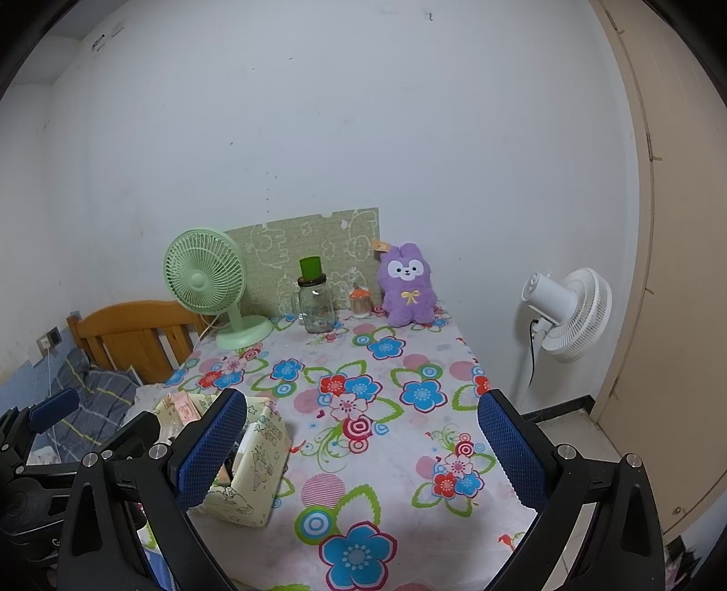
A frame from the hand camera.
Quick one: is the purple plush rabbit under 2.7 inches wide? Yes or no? no
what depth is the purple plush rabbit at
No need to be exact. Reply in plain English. Maybe 27 inches.
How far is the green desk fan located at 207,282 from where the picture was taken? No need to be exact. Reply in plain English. That's 22 inches.
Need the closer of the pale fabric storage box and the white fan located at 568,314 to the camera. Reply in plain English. The pale fabric storage box is closest.
